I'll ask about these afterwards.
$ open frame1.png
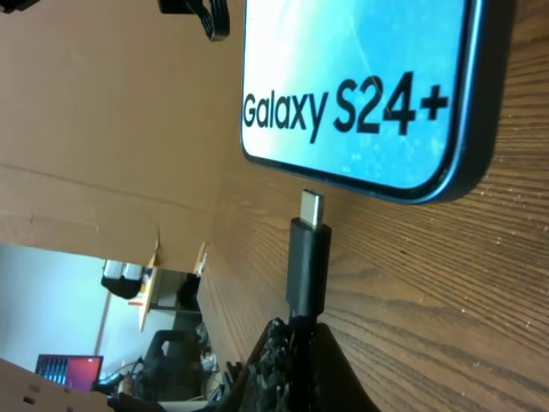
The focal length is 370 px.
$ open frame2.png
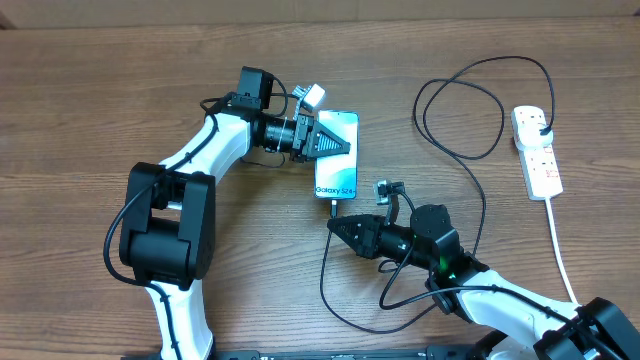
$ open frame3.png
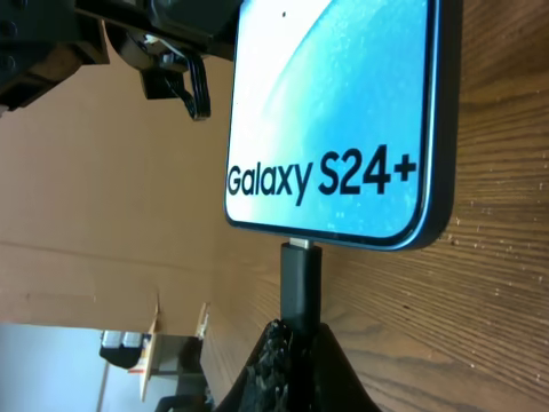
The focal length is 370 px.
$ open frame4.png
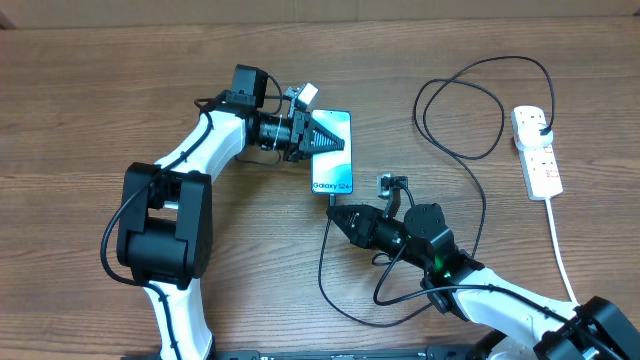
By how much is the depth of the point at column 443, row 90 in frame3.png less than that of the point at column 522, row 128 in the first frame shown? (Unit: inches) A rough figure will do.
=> 5 inches
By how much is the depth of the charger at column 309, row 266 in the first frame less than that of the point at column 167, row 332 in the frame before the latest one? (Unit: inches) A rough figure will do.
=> 30 inches
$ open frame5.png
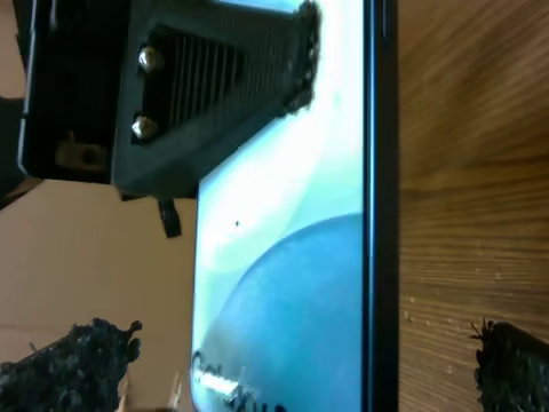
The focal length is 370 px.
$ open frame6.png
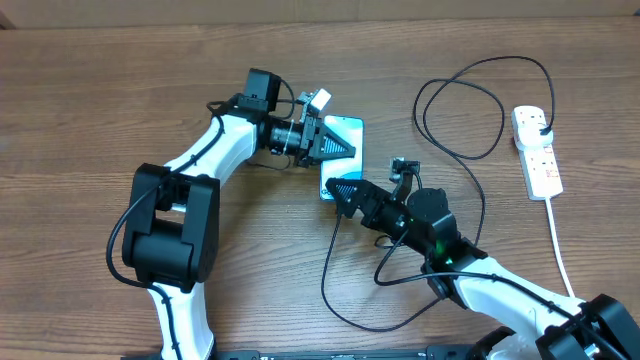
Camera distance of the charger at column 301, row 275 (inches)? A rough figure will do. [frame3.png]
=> 3 inches
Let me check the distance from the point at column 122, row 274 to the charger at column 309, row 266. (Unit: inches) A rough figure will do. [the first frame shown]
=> 53 inches
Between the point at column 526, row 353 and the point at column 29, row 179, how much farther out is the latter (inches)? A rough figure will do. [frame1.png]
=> 24 inches
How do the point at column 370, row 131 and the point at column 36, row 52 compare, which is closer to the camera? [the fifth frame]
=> the point at column 370, row 131
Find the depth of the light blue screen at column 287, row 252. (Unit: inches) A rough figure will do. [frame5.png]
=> 3 inches
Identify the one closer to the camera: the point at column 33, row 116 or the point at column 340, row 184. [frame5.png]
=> the point at column 340, row 184
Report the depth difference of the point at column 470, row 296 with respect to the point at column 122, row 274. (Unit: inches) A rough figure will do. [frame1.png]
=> -45 inches
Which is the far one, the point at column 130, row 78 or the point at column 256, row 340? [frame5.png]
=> the point at column 130, row 78
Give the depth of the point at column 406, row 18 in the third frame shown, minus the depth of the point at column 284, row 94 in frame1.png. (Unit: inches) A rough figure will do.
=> -1 inch
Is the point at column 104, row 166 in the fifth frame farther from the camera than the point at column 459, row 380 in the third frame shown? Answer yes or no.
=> no
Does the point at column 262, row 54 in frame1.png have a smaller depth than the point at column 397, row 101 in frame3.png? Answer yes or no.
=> no
